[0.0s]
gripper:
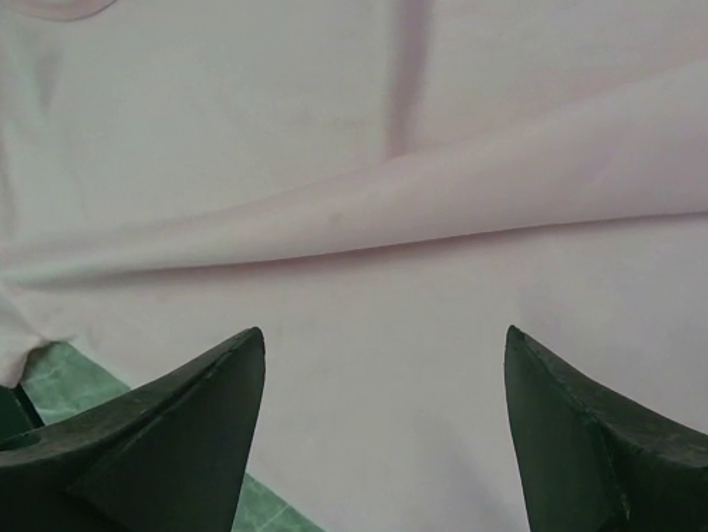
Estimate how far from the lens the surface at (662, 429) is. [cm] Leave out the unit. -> 7.9
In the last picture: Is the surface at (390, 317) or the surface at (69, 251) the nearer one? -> surface at (390, 317)
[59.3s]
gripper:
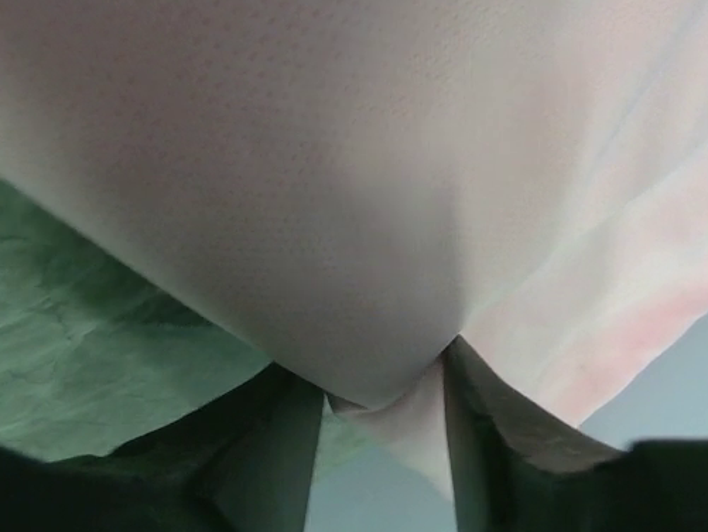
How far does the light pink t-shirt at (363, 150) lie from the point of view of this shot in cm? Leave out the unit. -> 7.6
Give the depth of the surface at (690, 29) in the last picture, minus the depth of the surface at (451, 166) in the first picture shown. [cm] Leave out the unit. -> -18.5
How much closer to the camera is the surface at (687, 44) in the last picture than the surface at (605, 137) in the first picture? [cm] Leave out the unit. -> 15.8
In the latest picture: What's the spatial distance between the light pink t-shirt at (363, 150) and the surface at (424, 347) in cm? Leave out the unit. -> 5.7
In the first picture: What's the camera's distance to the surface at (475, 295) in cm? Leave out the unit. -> 28.6
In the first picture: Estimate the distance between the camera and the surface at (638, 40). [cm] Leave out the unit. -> 26.3
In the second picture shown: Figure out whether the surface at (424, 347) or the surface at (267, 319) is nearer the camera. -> surface at (267, 319)
